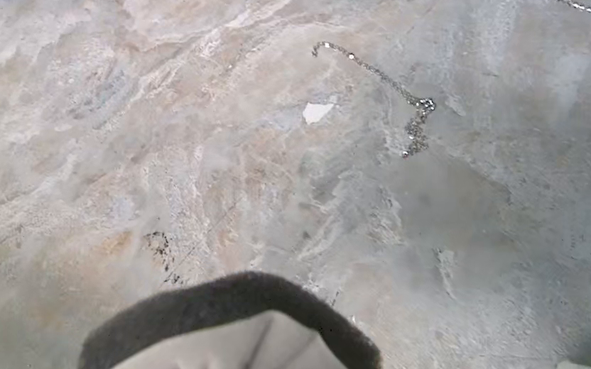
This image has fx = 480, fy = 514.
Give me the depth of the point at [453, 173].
about 297 millimetres
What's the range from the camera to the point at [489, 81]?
about 311 millimetres
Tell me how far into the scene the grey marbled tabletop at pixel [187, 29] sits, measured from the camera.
about 381 millimetres
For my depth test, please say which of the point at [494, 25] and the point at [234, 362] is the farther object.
the point at [494, 25]
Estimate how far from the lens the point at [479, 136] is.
about 301 millimetres
